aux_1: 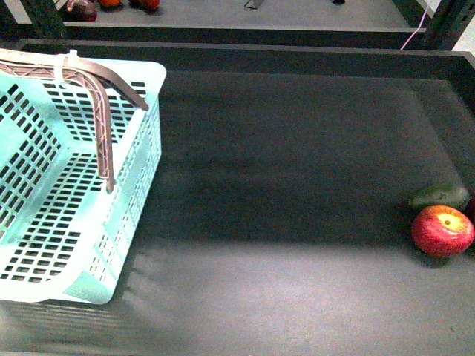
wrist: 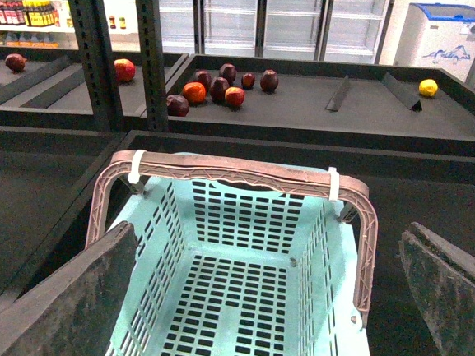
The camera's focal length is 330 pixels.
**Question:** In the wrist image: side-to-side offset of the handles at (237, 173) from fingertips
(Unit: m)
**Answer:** Left: 0.008m.

